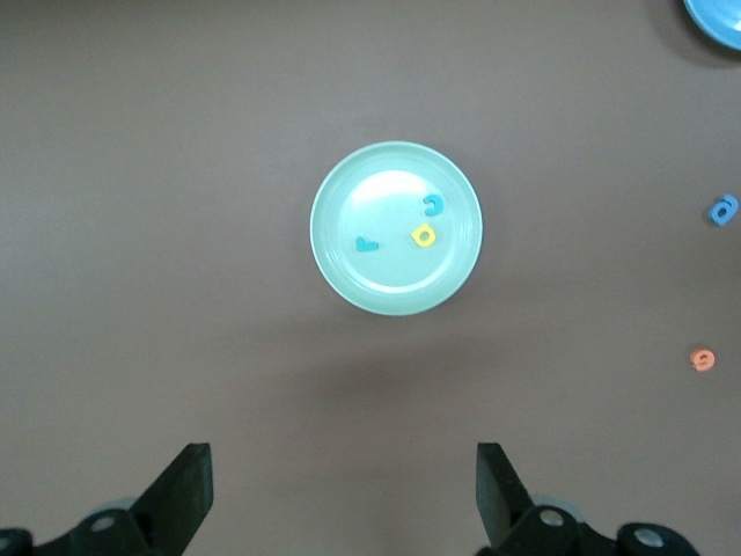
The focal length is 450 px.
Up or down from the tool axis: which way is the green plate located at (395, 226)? For pointing at the green plate located at (395, 226), the required vertical shift in the gripper frame is up.
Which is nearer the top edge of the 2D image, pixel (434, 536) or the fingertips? The fingertips are closer to the top edge than pixel (434, 536).
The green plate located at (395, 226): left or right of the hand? Relative to the gripper, the green plate located at (395, 226) is on the right.
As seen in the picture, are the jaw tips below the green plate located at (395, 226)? Yes.
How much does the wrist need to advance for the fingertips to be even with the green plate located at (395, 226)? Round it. The forward distance from the fingertips along the gripper's pointing direction to the green plate located at (395, 226) is 0.38 metres.
